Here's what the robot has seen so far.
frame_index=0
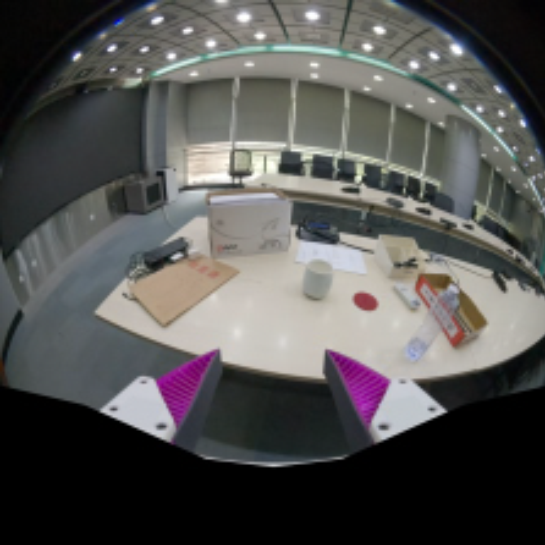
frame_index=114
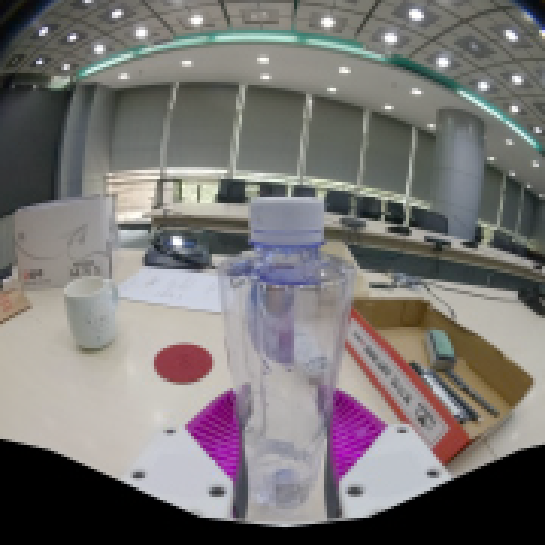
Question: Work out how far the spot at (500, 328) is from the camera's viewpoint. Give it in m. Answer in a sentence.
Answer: From where the picture was taken, the spot at (500, 328) is about 0.54 m away.

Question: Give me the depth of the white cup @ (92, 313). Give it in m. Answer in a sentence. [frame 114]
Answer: Looking through the camera, the white cup @ (92, 313) is about 0.32 m away.

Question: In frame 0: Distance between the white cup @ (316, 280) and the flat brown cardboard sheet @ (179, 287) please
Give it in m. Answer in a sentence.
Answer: The flat brown cardboard sheet @ (179, 287) lies at a distance from the white cup @ (316, 280) of about 0.44 m.

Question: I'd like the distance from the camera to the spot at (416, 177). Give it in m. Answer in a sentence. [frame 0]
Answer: The camera is separated from the spot at (416, 177) by 4.81 m.

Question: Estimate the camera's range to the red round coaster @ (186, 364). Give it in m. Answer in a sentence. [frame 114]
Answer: The red round coaster @ (186, 364) appears at a camera distance of 0.36 m.

